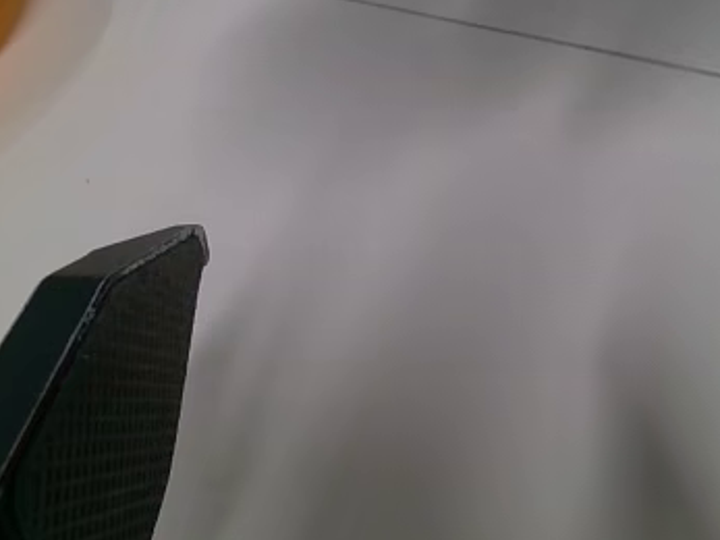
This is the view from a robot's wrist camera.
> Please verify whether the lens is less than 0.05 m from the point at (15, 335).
No
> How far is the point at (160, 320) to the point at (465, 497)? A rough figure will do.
Approximately 0.08 m.
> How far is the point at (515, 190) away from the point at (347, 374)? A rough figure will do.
I get 0.07 m.
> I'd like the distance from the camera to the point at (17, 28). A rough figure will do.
It's 0.25 m away.
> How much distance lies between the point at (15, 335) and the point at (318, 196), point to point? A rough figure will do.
Estimated: 0.14 m.
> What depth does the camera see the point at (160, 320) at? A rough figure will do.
Maybe 0.09 m.
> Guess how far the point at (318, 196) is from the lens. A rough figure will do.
Somewhere near 0.20 m.
